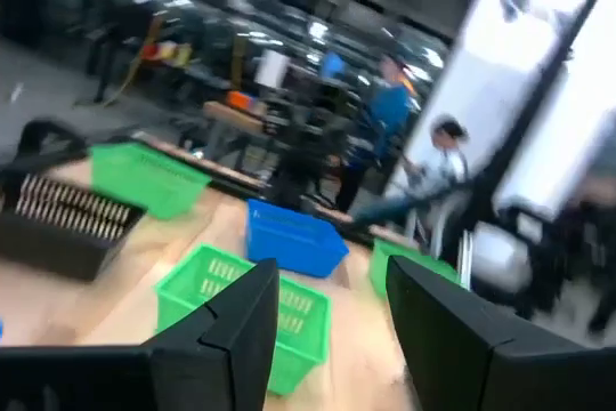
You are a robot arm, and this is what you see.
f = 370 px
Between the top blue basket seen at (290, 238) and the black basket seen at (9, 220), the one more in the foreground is the black basket.
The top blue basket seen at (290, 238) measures 150mm across.
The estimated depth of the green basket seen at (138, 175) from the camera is 523mm.
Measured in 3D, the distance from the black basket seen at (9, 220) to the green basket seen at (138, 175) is 212mm.
